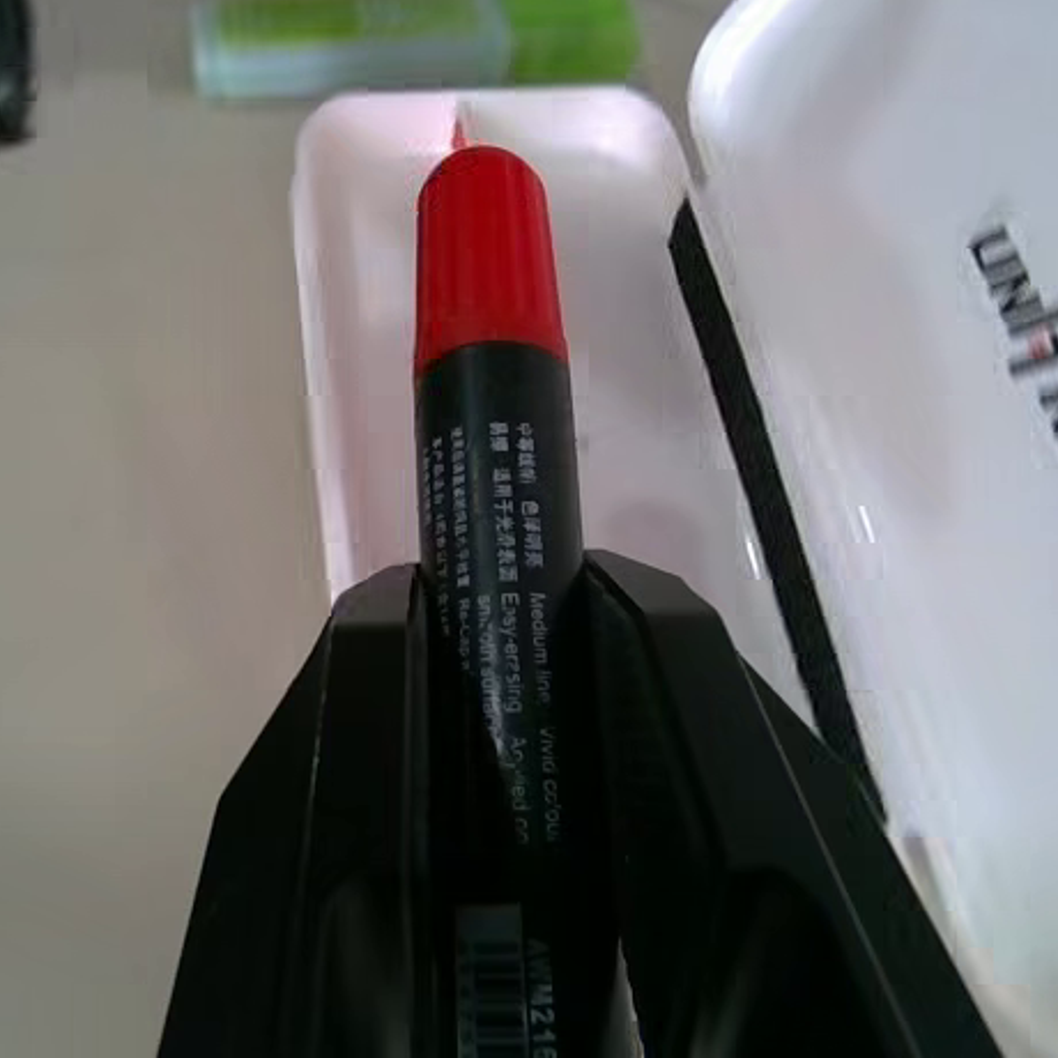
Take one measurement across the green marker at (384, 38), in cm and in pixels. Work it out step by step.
True span ≈ 11.4 cm
Endpoints: (194, 48), (635, 27)
Span in pixels = sqrt((635 - 194)^2 + (48 - 27)^2) = 441 px
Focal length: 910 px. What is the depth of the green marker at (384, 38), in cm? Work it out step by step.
Distance = focal length * true span / span in pixels = 910 * 11.4 / 441 = 23.5 cm
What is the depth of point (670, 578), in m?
0.09
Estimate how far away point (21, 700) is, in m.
0.17
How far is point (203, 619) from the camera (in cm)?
17.4
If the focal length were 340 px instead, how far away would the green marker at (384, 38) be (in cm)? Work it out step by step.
Distance = focal length * true span / span in pixels = 340 * 11.4 / 441 = 8.8 cm
